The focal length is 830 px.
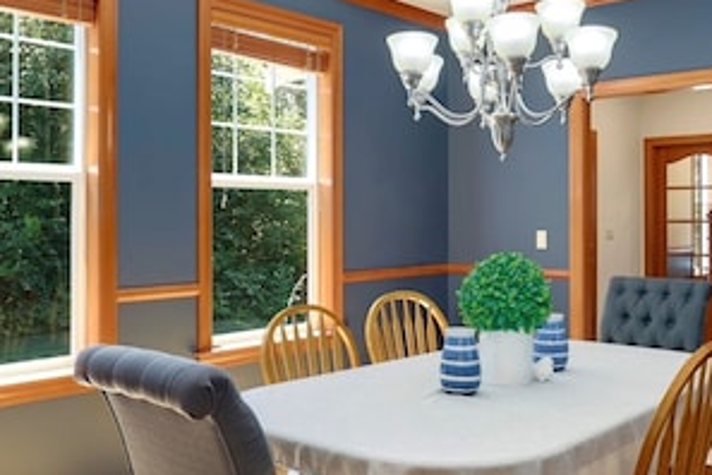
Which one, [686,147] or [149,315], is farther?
[686,147]

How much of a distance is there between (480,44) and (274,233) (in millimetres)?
2313

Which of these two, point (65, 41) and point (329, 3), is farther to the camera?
point (329, 3)

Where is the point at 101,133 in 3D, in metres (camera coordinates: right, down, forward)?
(-1.12, -0.47, 3.73)

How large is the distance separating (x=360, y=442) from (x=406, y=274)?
3.43 meters

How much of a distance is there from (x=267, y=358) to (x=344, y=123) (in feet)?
7.18

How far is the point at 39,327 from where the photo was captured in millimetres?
3729

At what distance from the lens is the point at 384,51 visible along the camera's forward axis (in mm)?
5193

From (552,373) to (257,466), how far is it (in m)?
1.43

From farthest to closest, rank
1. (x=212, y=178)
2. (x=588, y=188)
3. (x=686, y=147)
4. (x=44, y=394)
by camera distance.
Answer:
(x=686, y=147) → (x=588, y=188) → (x=212, y=178) → (x=44, y=394)

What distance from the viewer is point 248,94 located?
4.50 m

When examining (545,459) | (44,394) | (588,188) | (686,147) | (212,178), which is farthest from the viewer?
(686,147)

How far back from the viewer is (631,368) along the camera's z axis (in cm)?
286

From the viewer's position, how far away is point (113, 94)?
3761 mm

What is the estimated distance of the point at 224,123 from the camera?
437cm

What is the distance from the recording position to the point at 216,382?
1480 millimetres

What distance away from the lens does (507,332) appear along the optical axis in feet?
8.34

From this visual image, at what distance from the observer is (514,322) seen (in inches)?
98.4

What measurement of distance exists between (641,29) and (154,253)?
3.03m

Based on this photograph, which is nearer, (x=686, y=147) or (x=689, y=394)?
(x=689, y=394)

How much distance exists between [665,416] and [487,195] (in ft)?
12.2

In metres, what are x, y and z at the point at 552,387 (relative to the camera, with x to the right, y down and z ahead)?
(0.62, 0.47, 2.57)

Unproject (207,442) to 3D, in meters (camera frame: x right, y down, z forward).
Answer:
(-0.27, 0.38, 1.57)
